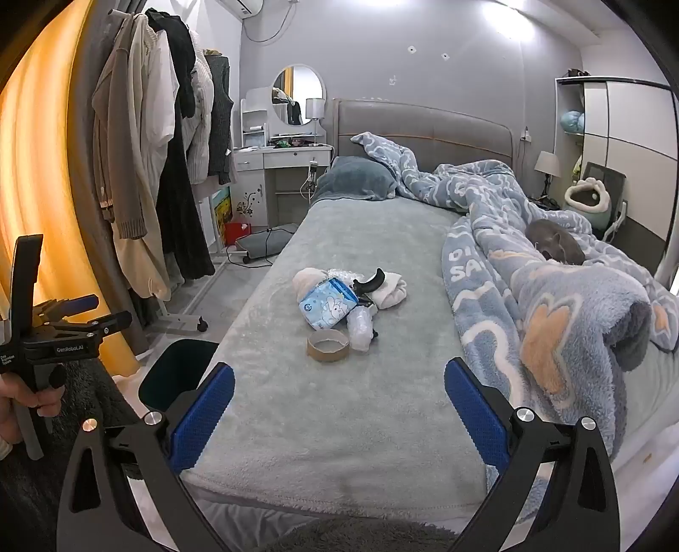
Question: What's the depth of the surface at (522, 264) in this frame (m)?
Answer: 0.360 metres

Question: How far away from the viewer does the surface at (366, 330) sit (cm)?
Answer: 32.3 centimetres

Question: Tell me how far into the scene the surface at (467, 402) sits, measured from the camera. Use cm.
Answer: 8.6 centimetres

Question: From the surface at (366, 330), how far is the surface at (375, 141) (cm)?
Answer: 143.5 centimetres

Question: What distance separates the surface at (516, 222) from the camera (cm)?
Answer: 69.0 centimetres

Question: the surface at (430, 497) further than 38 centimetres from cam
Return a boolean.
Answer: false

